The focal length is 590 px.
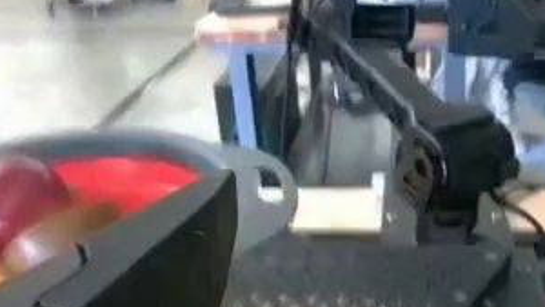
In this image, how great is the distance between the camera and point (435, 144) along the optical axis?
45.1 centimetres

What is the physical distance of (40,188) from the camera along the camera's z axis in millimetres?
296

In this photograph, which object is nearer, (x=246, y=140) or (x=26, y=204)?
(x=26, y=204)

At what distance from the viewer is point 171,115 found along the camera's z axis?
10.372 ft

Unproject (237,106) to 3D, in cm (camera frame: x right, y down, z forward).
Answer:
(-8.8, -12.7, 159.2)

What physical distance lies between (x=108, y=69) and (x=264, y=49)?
8.854ft

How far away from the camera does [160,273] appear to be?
0.261 feet

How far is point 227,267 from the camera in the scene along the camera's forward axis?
0.106 metres

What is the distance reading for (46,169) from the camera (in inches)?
11.99

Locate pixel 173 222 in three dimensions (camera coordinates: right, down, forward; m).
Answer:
(-0.014, 0.010, 0.088)

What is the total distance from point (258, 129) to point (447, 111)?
3.939 feet

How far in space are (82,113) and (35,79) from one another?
0.829 m

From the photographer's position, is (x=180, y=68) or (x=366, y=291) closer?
(x=366, y=291)

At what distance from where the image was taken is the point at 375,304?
0.313 m

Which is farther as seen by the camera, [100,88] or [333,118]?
[100,88]

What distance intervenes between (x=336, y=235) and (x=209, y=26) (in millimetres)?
1026

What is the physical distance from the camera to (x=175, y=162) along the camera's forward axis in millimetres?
343

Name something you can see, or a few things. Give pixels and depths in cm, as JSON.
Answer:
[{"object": "dark red apple", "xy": [8, 193], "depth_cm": 29.1}]
